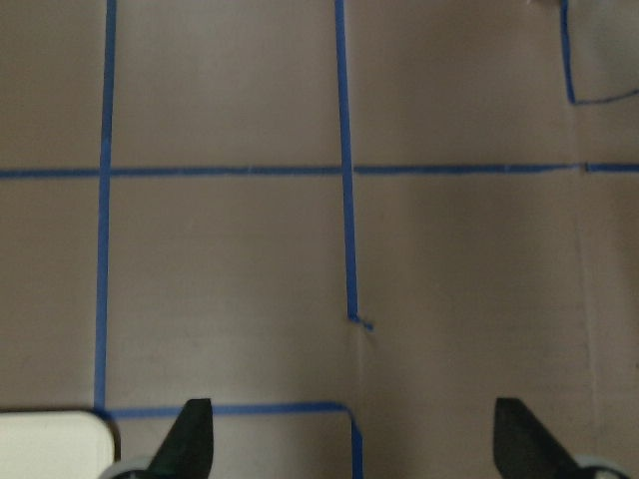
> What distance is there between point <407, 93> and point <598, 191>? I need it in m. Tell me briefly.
The 3D distance between point <407, 93> and point <598, 191> comes to 0.226 m.
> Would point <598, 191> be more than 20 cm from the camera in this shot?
Yep
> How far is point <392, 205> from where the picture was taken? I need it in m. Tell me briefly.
The distance between the lens and point <392, 205> is 0.472 m.
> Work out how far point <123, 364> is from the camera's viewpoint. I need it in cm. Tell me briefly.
The range from the camera to point <123, 364> is 43.9 cm.
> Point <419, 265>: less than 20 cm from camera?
Nope
